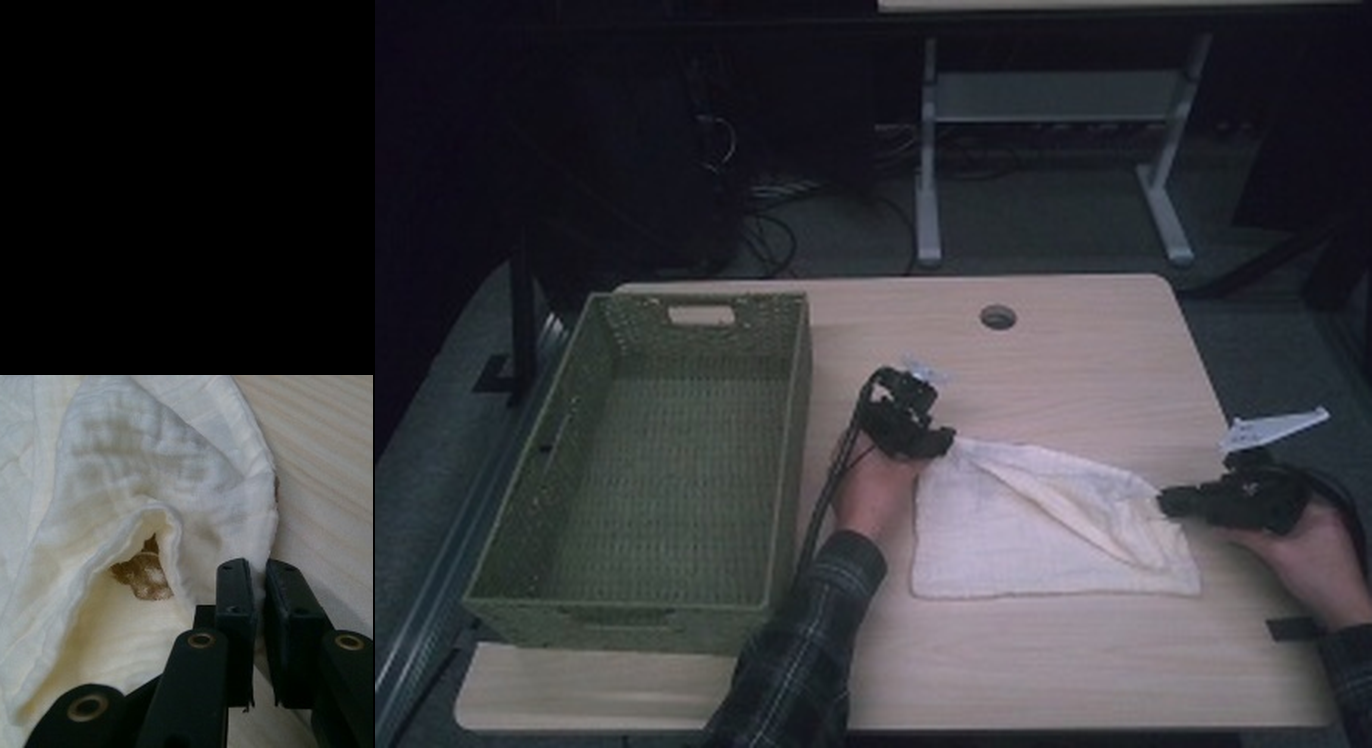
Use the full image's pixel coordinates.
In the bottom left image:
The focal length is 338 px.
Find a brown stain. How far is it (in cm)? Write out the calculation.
Pixel: (143, 571)
Edge pixels: (117, 580), (160, 567)
Span in pixels = sqrt((160 - 117)**2 + (580 - 567)**2) = 45 px
Actual span ~ 1.5 cm
Depth = focal length * actual span / span in pixels = 338 * 1.5 / 45 = 11.3 cm
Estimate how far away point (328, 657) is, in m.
0.064
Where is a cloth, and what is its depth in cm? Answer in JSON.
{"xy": [9, 492], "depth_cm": 16.2}
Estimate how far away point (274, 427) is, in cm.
14.8
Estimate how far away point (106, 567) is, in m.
0.105
